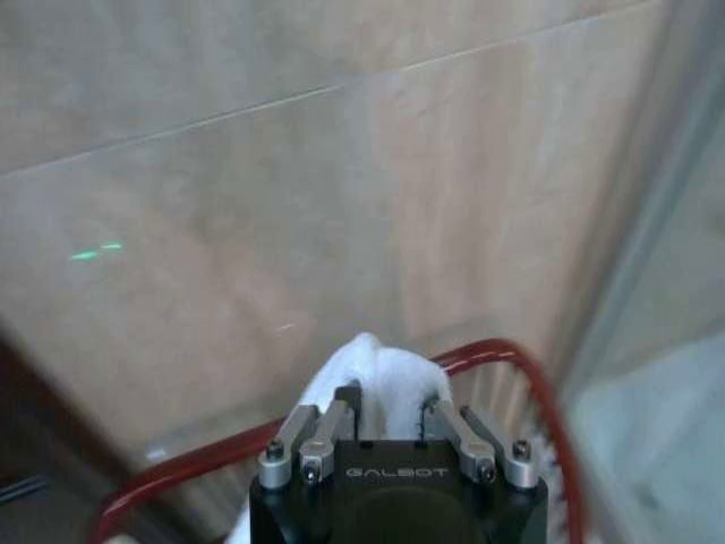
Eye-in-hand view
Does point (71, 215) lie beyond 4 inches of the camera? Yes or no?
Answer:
Yes.
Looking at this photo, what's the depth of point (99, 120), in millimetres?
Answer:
217 millimetres.
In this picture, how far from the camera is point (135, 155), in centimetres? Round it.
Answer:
23 centimetres.
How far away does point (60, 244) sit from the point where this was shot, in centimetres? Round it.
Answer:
25 centimetres.
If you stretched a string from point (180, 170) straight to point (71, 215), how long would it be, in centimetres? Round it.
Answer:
7 centimetres.
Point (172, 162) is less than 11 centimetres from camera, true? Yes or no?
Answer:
No.
